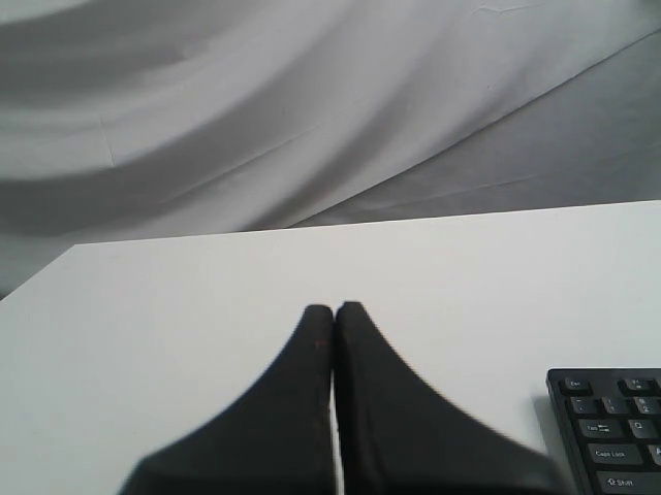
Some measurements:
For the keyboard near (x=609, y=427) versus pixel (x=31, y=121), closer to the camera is the keyboard near (x=609, y=427).
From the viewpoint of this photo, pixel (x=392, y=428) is 6.6 cm away.
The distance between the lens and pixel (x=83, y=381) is 44.2 cm.
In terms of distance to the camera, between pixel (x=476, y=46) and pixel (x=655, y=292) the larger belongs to pixel (x=476, y=46).
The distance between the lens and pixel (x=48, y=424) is 39.8 cm.
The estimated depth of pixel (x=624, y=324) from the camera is 40.3 cm.
